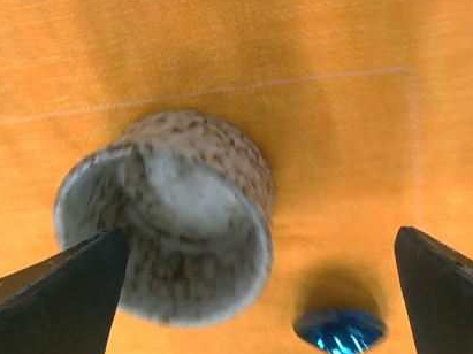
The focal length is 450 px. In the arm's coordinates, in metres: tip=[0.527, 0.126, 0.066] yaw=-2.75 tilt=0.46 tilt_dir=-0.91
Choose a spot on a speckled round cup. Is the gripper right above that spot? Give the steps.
Speckled round cup: at (169, 215)
Going straight down, the gripper lands at: (264, 216)
Offset right in the image ≈ -0.040 m
Offset up in the image ≈ -0.011 m
Image right, in the arm's axes = (cos(yaw), sin(yaw)) = (cos(-2.75), sin(-2.75)) = (-0.924, -0.382)
Image up, in the arm's axes = (-sin(yaw), cos(yaw)) = (0.382, -0.924)
Move = offset right · image right + offset up · image up = -0.040 · (-0.924, -0.382) + (-0.011) · (0.382, -0.924) = (0.033, 0.025) m
Target = tip + move = (0.527, 0.126) + (0.033, 0.025) = (0.560, 0.151) m
Length of the move = √(0.033² + 0.025²) = 0.041 m
Lined up (within 0.02 m)? 0.041 ≥ 0.02, so no
